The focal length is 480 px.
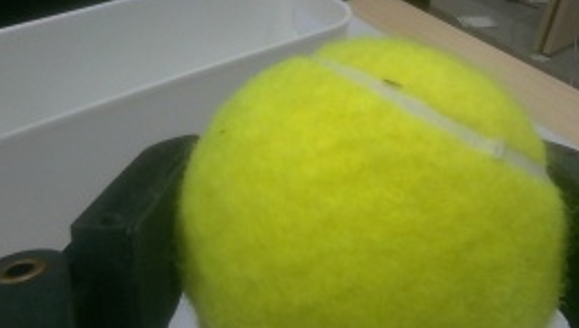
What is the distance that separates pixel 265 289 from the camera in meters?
0.070

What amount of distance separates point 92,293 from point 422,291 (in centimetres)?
4.5

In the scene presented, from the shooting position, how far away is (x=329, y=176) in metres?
0.067

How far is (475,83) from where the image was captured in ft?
0.249

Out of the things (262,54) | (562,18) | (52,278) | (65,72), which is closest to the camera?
(52,278)

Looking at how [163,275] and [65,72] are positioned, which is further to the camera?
[65,72]

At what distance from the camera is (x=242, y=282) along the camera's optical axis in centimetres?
7.2

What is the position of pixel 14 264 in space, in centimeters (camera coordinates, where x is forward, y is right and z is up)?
(6.6, -3.6, -1.3)

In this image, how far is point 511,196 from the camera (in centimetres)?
6.9

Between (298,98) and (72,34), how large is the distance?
0.804 ft

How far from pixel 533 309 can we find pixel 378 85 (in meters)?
0.042

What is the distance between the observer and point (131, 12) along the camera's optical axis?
0.286m

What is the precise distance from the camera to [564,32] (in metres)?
1.573

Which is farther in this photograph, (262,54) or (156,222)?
(262,54)

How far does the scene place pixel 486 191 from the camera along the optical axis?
0.068 metres

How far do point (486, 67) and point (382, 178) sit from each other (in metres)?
0.416

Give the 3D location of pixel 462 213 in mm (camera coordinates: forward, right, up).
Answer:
(67, 24, -7)

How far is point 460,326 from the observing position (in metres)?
0.069

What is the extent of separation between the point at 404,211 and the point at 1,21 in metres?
1.283

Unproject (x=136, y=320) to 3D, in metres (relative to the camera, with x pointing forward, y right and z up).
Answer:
(0.069, -0.021, -0.021)

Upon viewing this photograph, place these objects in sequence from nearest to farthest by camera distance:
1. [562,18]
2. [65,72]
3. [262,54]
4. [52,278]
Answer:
1. [52,278]
2. [262,54]
3. [65,72]
4. [562,18]

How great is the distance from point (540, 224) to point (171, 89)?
18.3cm
